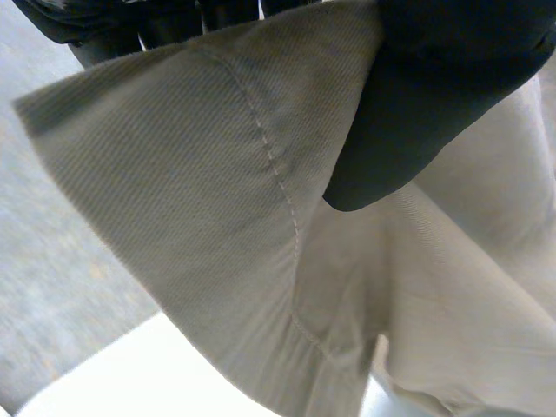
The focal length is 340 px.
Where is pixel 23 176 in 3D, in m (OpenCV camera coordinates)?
(-0.446, -0.060, 0.590)

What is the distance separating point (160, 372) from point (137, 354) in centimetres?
9.7

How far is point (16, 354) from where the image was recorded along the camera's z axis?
0.621m

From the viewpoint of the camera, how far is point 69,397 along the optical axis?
0.580 meters

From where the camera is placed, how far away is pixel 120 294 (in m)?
0.683

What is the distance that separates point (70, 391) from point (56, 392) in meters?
0.042

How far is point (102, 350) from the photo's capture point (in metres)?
0.681

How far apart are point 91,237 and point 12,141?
0.208 meters

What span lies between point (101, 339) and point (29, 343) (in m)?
0.118

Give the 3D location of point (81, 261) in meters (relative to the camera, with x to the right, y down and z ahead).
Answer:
(-0.377, 0.095, 0.645)

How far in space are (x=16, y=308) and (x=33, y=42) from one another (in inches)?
18.42

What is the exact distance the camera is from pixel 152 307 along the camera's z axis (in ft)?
2.338

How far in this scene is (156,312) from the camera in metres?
0.717

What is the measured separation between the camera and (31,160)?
23.30 inches

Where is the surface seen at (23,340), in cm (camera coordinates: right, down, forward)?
(-47.1, 23.7, 62.2)

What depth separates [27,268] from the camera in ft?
2.004

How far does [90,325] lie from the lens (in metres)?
0.668

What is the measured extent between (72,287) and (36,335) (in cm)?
10.7
